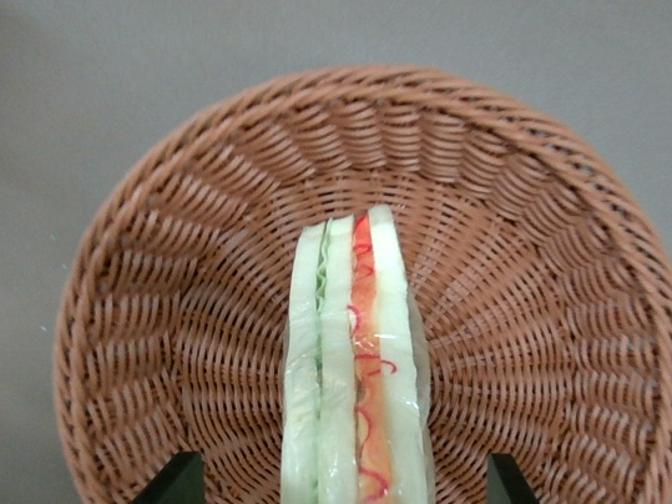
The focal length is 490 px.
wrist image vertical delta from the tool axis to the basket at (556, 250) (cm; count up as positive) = +6.6
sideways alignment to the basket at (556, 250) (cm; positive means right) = +9.8
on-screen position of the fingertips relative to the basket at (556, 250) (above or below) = below
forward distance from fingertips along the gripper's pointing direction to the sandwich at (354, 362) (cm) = 1.5
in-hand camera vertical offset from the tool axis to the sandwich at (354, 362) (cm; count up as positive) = +3.0
